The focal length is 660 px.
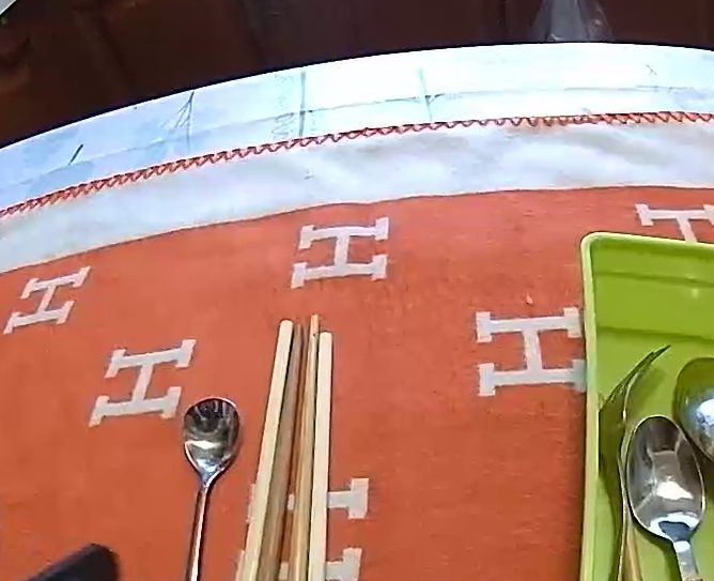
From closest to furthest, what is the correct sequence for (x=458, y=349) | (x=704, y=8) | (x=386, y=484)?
(x=386, y=484), (x=458, y=349), (x=704, y=8)

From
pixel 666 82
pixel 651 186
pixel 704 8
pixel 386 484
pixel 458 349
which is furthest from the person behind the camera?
pixel 704 8

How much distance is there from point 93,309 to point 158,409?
0.328 ft

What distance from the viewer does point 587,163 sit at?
378mm

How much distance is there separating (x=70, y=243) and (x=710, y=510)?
408 mm

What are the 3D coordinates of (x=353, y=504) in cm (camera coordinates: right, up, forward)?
(-0.1, -8.3, 24.7)

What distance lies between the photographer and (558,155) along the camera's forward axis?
0.388 metres

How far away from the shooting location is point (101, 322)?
35.4 cm

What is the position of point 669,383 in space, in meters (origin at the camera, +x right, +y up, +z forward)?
(0.134, -0.033, 0.256)

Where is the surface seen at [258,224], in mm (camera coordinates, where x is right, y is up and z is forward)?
(-58, 40, 387)

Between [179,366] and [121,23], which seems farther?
[121,23]

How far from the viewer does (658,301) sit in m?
0.266

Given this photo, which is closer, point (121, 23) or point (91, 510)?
point (91, 510)

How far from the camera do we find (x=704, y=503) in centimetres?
21.3

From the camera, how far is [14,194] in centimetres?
50.8

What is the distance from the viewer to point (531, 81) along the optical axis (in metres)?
0.462

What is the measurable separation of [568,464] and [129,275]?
269 mm

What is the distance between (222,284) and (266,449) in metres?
0.117

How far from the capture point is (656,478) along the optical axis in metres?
0.214

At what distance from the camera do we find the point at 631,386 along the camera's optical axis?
0.252 m

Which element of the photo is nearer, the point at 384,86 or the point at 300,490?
the point at 300,490

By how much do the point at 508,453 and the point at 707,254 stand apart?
121mm

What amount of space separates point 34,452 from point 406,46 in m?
0.918
